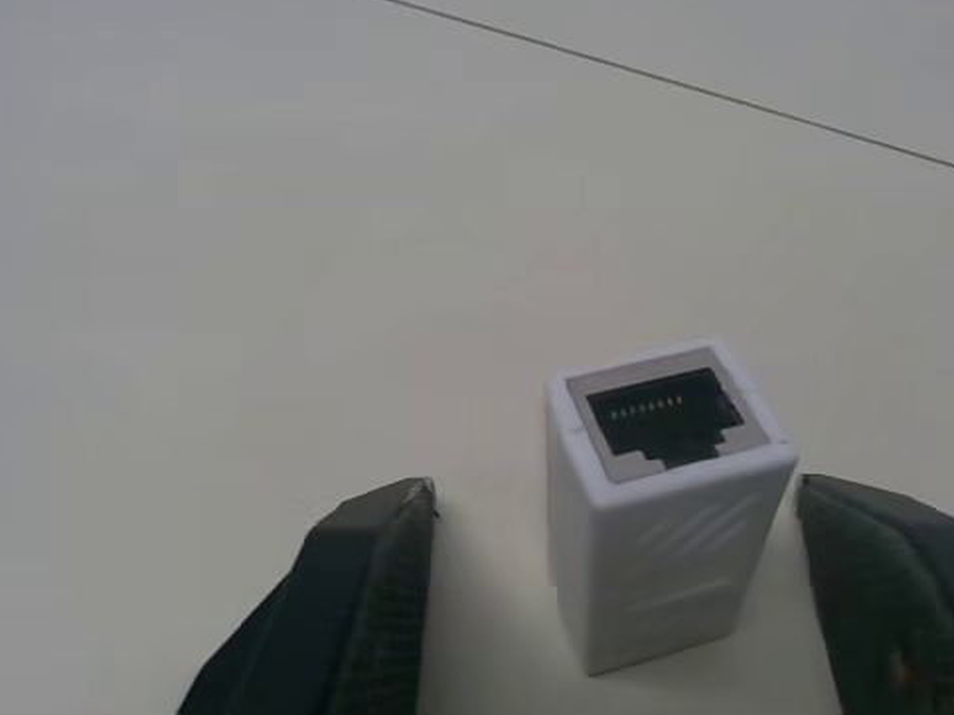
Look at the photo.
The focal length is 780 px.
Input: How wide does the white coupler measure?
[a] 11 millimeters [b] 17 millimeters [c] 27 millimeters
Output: [c] 27 millimeters
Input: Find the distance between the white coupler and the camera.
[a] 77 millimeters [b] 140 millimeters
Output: [a] 77 millimeters
